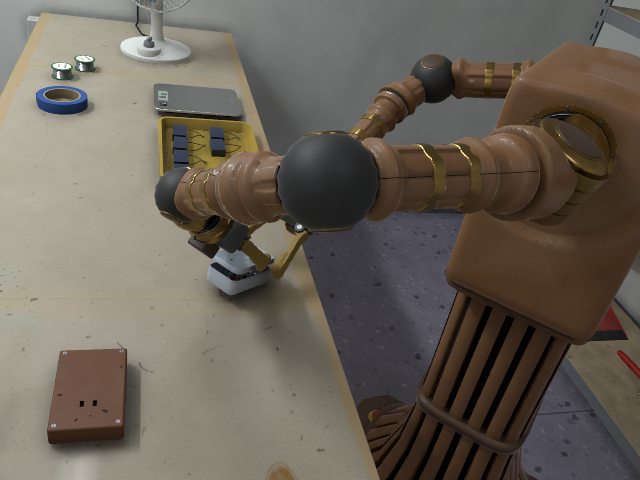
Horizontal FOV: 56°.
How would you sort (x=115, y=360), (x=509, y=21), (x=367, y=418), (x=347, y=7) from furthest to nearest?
(x=509, y=21) → (x=347, y=7) → (x=367, y=418) → (x=115, y=360)

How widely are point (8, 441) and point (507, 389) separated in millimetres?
764

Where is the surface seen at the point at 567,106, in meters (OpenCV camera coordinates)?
(0.315, -0.170, 0.766)

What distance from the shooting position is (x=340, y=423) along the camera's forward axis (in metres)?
0.812

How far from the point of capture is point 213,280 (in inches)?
37.98

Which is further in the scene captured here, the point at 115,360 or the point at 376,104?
the point at 376,104

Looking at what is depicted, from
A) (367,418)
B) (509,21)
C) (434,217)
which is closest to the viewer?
(367,418)

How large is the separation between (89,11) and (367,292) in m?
1.378

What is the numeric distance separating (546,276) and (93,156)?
3.058 feet

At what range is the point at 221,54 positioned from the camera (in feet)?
6.373

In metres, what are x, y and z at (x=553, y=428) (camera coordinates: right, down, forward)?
(0.725, 0.585, 1.867)

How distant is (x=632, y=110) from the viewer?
2.414 feet

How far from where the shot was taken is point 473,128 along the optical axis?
2635mm

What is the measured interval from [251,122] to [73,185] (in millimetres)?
527

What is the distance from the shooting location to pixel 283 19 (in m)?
2.178

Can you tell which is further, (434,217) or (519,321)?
(434,217)

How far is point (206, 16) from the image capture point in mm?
2114

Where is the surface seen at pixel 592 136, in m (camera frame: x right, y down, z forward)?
(0.328, -0.125, 0.725)

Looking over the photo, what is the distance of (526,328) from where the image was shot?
3.166 ft

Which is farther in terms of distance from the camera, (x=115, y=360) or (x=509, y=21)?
(x=509, y=21)

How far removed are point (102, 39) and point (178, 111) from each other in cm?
57.5

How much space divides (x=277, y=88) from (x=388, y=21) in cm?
48.9

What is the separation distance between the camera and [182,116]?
4.960 ft
